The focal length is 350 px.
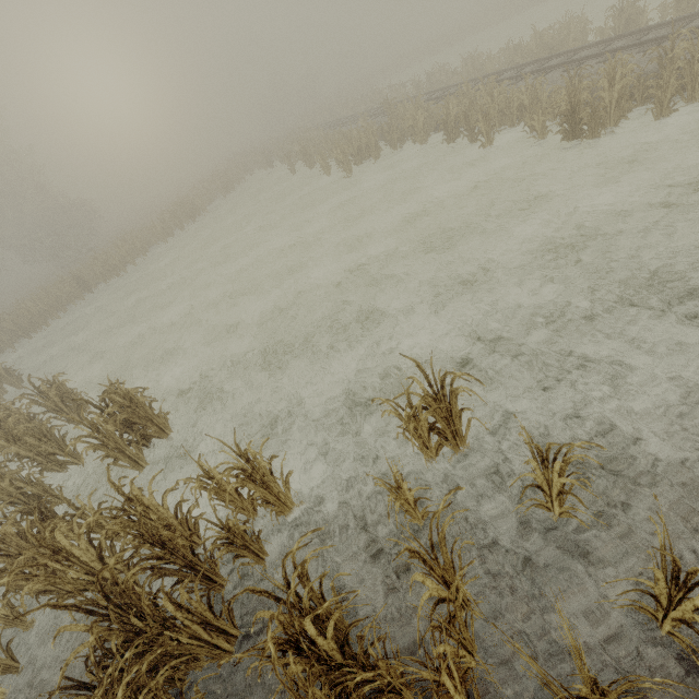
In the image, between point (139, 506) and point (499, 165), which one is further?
point (499, 165)

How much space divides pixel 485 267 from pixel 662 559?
255 inches

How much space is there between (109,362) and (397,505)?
13.8 metres

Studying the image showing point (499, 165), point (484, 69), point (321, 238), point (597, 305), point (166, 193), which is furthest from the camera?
point (166, 193)

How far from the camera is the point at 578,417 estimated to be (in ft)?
14.8

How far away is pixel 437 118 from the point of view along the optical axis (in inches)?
660

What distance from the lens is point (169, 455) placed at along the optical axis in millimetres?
7586

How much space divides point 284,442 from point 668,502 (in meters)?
5.28

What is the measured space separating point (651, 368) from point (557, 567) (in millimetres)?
2925

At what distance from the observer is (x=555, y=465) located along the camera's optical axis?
3.05m

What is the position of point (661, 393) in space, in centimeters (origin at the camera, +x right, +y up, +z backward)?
(385, -55, -432)

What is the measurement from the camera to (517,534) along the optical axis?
3844 mm

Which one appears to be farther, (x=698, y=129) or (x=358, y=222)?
(x=358, y=222)

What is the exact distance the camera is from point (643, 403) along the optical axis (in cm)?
432

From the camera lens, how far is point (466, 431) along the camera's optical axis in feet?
14.7

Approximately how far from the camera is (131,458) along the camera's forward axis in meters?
7.12

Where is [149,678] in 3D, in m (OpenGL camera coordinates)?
(-2.02, -3.32, -3.53)

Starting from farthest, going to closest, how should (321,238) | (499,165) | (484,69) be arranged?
(484,69) → (321,238) → (499,165)

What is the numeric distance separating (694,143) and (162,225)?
29399 mm

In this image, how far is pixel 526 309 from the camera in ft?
20.9

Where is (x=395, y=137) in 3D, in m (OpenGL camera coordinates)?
(2.30, 10.52, -17.31)
